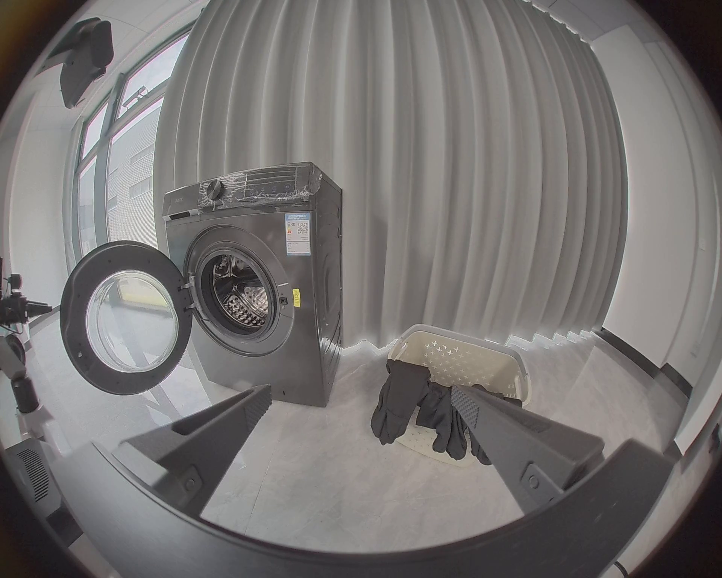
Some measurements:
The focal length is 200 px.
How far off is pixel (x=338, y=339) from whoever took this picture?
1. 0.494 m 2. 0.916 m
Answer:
2
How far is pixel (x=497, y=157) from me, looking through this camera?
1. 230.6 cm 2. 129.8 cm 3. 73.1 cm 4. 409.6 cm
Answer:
3
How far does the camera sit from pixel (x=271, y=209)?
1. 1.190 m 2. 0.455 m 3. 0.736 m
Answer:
2
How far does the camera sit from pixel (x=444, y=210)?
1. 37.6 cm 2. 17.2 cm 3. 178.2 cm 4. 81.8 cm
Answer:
4
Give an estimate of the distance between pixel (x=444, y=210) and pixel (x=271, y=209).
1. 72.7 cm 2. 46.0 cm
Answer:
1
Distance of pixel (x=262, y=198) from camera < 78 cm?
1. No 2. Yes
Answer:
2
